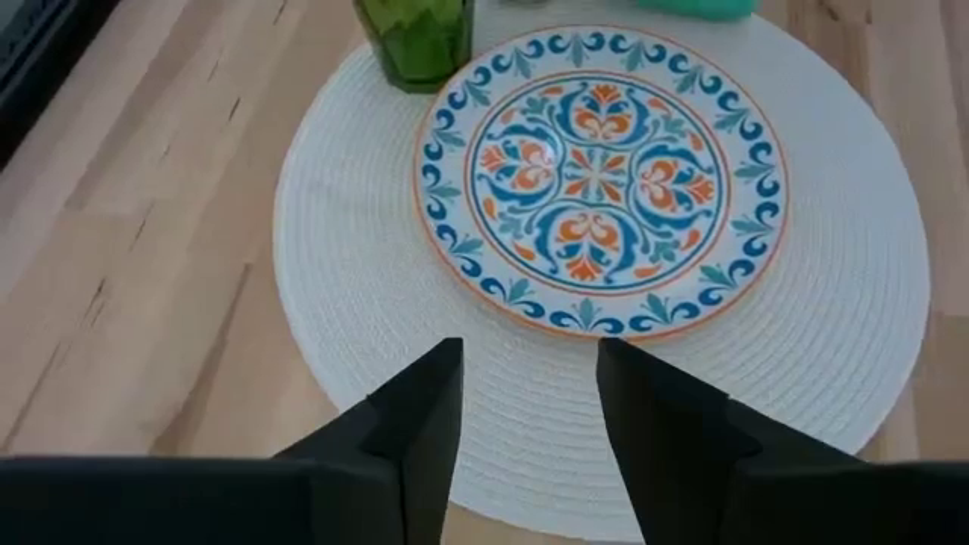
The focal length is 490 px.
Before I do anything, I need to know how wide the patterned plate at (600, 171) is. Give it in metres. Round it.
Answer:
0.20
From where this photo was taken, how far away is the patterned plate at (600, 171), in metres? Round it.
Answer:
0.29
